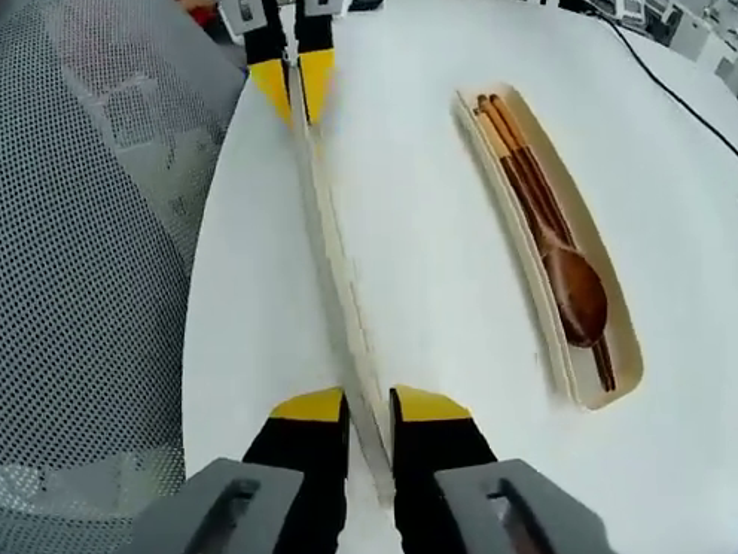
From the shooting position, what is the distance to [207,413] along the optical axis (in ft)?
0.506

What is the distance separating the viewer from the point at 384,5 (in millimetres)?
324

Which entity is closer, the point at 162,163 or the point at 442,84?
the point at 162,163

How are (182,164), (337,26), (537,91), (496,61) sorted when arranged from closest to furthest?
1. (182,164)
2. (537,91)
3. (496,61)
4. (337,26)

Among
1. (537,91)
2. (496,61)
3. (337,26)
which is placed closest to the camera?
(537,91)

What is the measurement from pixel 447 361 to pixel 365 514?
0.310ft

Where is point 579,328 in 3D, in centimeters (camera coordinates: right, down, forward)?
(10.8, 2.9, 13.5)

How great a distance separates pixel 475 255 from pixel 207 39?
1.052 ft

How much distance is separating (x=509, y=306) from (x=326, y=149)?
16.4 cm

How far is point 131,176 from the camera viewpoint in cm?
16.7

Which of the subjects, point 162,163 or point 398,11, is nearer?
point 162,163

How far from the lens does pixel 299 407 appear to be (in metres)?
0.091

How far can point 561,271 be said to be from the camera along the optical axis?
149 mm

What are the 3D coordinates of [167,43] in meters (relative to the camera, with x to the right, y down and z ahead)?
(-0.177, -0.199, 0.174)

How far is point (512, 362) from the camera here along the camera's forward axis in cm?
15.3

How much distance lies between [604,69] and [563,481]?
1.455 feet

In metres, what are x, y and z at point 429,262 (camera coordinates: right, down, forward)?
(0.034, -0.008, 0.178)

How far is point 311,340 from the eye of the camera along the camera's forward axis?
16.7cm

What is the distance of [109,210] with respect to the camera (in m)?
0.150

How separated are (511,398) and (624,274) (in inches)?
4.62

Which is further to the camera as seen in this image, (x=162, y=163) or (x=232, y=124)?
(x=232, y=124)

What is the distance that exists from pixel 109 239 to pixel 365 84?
0.243 m

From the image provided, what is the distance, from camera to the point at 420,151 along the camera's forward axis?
0.684ft
